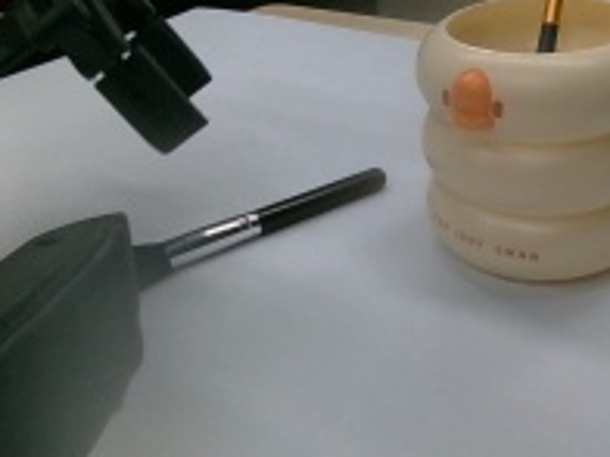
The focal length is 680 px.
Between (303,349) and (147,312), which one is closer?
(303,349)

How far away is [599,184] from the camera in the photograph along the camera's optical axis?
0.242m

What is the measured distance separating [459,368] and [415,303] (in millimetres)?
42

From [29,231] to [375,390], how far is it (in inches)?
8.94

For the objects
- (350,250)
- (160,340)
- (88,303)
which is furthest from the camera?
(350,250)

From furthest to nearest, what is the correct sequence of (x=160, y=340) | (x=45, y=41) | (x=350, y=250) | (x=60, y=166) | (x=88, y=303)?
(x=60, y=166), (x=350, y=250), (x=160, y=340), (x=45, y=41), (x=88, y=303)

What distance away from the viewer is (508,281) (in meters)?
0.280

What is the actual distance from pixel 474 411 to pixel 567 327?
0.179ft

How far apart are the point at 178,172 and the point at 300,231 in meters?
0.110

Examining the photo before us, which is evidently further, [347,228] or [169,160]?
[169,160]

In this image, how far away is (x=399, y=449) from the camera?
22.1 cm

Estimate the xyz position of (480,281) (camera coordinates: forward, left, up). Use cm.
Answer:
(28.3, -7.6, -2.3)

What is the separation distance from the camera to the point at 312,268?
31.1 centimetres

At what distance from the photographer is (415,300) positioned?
28.1cm

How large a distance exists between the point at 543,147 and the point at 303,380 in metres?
0.123

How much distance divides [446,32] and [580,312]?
0.404 feet

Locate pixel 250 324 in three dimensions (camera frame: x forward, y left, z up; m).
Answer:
(0.288, 0.021, -0.040)

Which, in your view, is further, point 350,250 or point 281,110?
point 281,110

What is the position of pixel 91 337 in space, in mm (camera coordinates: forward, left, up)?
(77, 22, -12)

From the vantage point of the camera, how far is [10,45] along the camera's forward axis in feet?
0.858

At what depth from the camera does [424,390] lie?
0.786 ft

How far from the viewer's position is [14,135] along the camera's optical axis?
0.506 meters

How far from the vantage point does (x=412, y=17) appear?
183.1 centimetres
